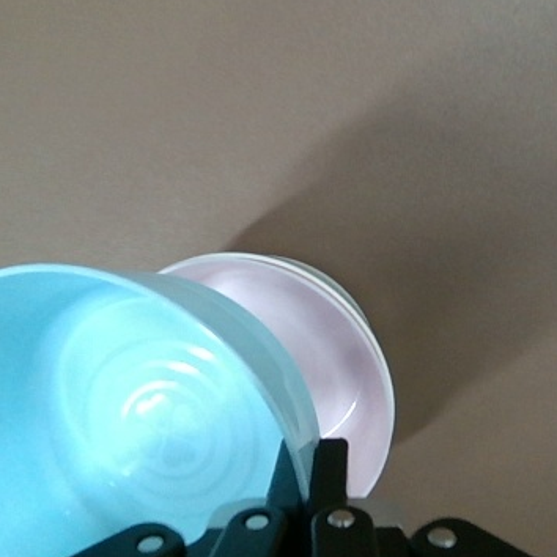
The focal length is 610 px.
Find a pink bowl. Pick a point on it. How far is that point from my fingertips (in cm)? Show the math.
Where the fingertips would meet: at (314, 471), depth ~ 16.4 cm
Pink bowl: at (321, 350), depth ~ 25.4 cm
Forward = object depth - fingertip depth = 25.4 - 16.4 = 9.0 cm
Right of the fingertips ~ -0.3 cm
Down from the fingertips ~ -1.8 cm
Straight-line distance = sqrt(forward**2 + right**2 + down**2) = sqrt(9.0**2 + (-0.3)**2 + (-1.8)**2) = 9.2 cm
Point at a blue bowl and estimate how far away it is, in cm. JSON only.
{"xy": [85, 420], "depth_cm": 19.8}
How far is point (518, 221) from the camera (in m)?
0.25
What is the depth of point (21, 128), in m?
0.28
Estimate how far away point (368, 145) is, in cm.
25.7
